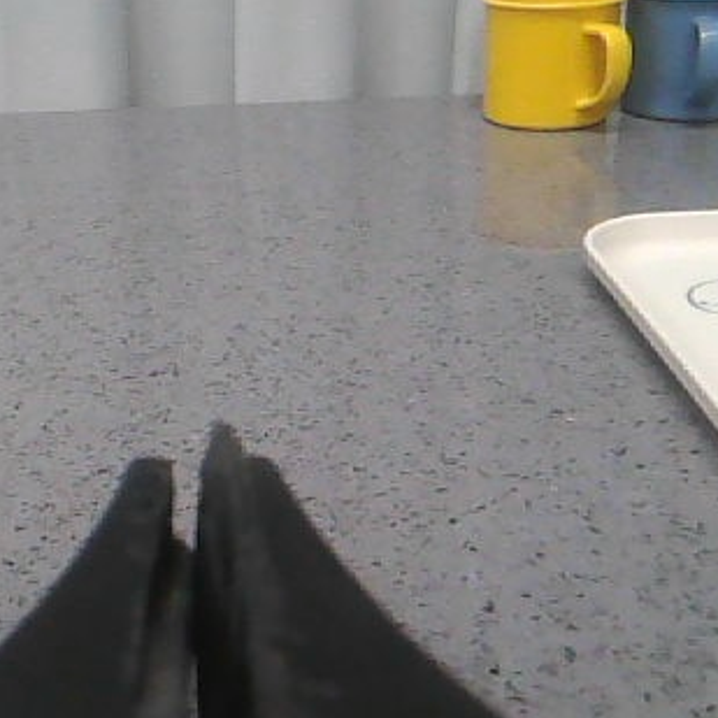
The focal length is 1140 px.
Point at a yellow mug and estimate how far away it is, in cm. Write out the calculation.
Position in the image: (558, 40)
Opposite edges: (487, 56), (631, 54)
Size in pixels = sqrt((631 - 487)**2 + (56 - 54)**2) = 144 px
Actual size ~ 7.7 cm
Distance = focal length * actual size / size in pixels = 1140 * 7.7 / 144 = 61.0 cm
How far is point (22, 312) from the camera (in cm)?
41.8
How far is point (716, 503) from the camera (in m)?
0.280
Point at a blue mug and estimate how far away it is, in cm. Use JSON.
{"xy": [693, 26], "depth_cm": 58.9}
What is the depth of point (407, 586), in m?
0.256
